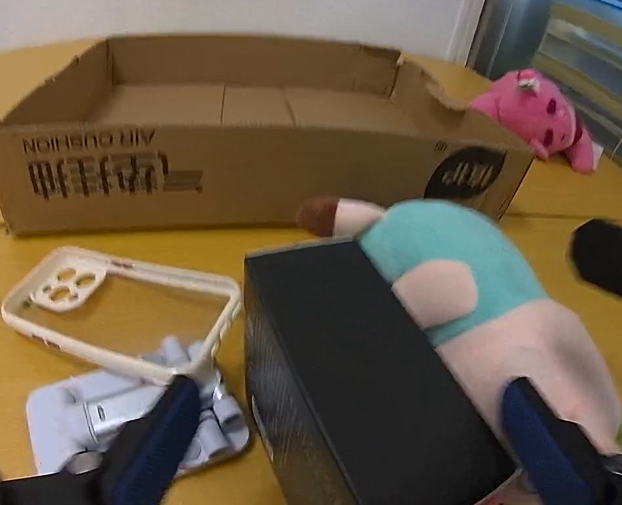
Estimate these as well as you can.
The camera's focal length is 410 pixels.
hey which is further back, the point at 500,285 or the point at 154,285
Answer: the point at 154,285
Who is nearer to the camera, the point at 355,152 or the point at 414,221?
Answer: the point at 414,221
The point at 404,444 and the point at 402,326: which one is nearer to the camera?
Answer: the point at 404,444
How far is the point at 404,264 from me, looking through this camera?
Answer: 7.0 inches
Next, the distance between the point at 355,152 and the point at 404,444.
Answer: 8.3 inches
